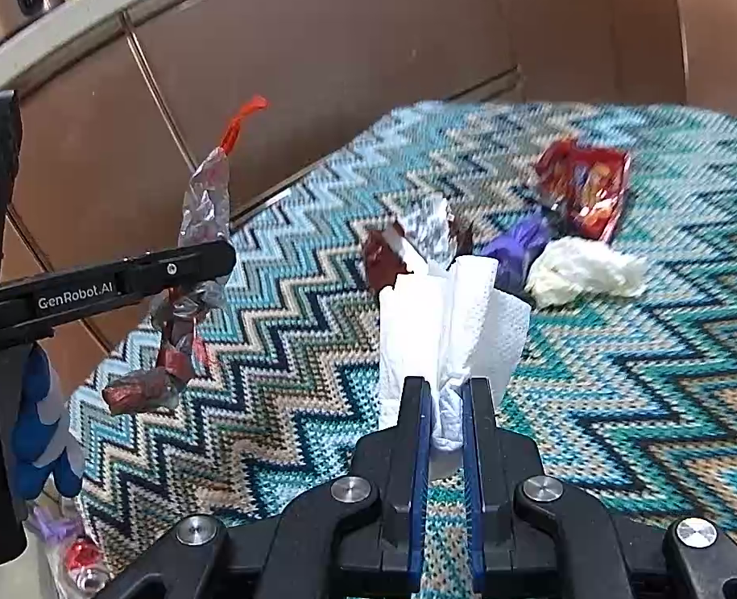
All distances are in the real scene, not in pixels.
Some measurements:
The straight-line distance between pixel (220,497) and pixel (275,434) is 5.5 centimetres.
Along the camera's viewing axis, pixel (306,299) is 40.0 centimetres out.
As the crow flies, pixel (664,140) to pixel (629,425) is 29.7 centimetres.
Subtracting the depth of pixel (629,425) from that of pixel (275,434) gives 8.8 centimetres.
Pixel (664,140) is at a depth of 37.6 centimetres.
Pixel (142,344) and pixel (306,299) are 18.3 centimetres apart.
